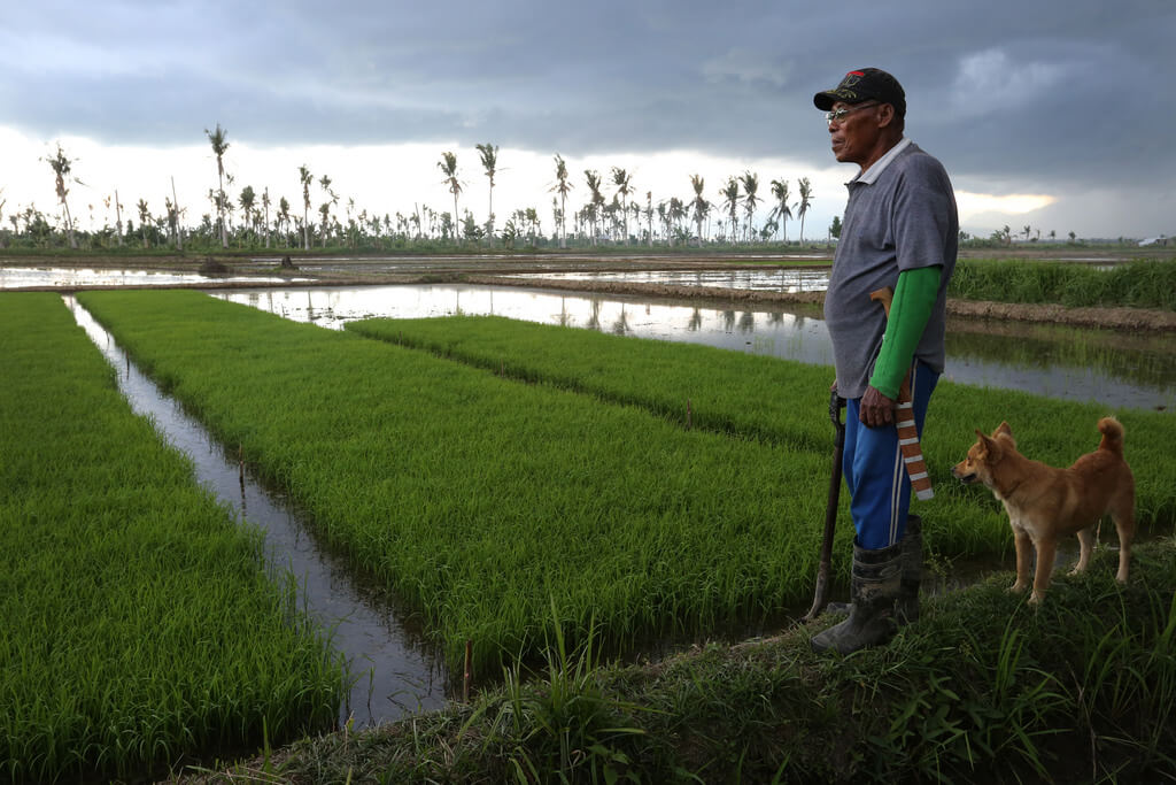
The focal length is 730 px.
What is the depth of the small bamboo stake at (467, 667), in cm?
206.6
